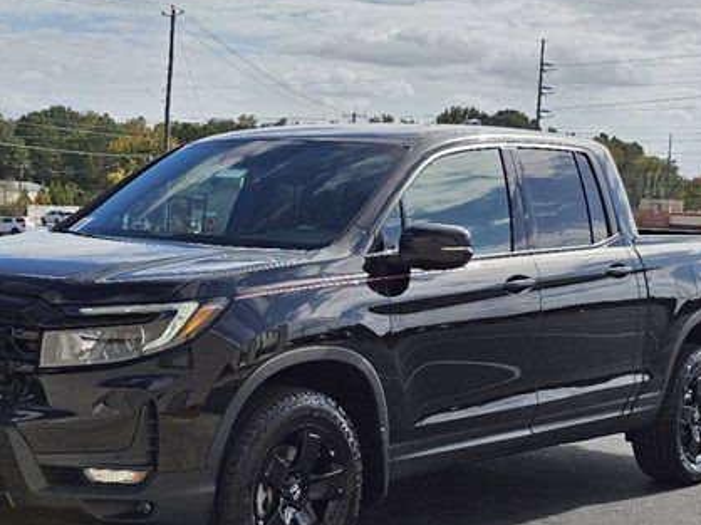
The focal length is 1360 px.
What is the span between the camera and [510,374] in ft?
21.2

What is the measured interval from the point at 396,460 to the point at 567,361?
1.32 m

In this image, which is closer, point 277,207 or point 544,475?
point 277,207

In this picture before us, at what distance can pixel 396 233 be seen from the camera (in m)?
6.05

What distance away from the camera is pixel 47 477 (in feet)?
15.9

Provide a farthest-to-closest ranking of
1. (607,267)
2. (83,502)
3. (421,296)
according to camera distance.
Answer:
(607,267) → (421,296) → (83,502)

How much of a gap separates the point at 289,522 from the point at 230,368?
0.76 meters

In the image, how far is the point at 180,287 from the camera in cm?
505

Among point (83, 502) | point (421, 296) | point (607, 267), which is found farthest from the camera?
point (607, 267)

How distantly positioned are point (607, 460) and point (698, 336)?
1.13 m

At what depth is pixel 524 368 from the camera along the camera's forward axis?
654 cm

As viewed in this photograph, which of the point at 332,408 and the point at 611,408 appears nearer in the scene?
the point at 332,408

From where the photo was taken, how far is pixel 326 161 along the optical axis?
6397 mm

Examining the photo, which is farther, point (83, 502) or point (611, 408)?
point (611, 408)

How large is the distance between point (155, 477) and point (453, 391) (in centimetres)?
171

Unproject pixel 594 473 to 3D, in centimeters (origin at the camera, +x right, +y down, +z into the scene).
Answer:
(149, 129, 829)

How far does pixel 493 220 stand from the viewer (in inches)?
261

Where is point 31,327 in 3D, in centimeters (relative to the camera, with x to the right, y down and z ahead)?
(-117, 24, 493)

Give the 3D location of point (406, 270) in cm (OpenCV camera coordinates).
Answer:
(24, 4, 592)

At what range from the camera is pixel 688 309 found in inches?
304

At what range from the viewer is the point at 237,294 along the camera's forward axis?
521 centimetres

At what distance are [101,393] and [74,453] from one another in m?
0.24

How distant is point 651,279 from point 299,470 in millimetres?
2821
